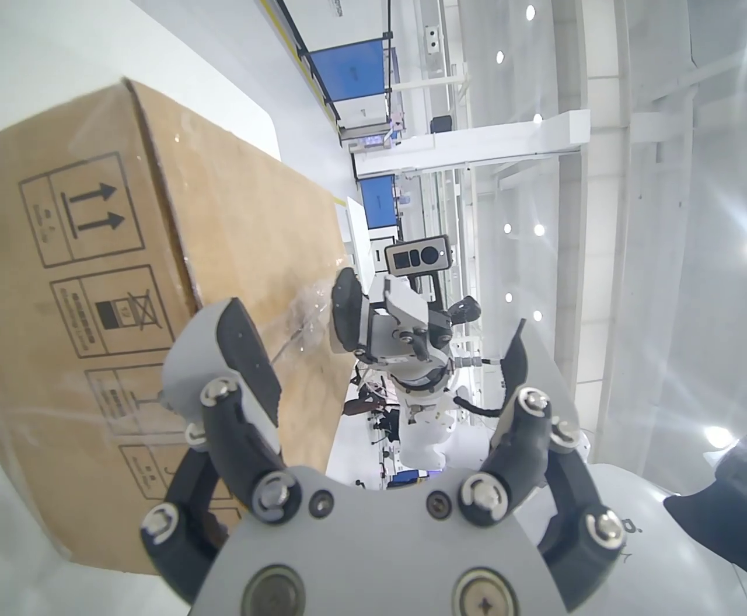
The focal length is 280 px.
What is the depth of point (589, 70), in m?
3.232
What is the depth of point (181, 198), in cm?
9.8
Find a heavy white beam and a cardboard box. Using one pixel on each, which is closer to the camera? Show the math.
Heavy white beam: at (566, 131), depth ~ 366.4 cm
Cardboard box: at (138, 214), depth ~ 9.0 cm
Compare the depths: 9.0 < 366.4
Answer: cardboard box
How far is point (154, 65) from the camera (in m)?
0.281
